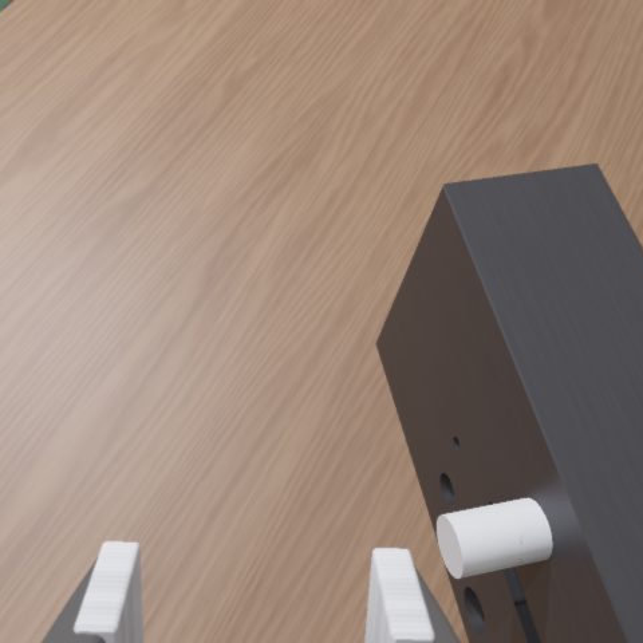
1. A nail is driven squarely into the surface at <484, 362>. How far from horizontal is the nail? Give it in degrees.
0
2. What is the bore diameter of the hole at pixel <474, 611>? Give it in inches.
0.6
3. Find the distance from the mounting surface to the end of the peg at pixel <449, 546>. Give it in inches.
0.9
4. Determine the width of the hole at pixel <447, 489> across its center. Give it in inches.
0.4
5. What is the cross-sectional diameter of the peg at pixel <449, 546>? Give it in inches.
0.6
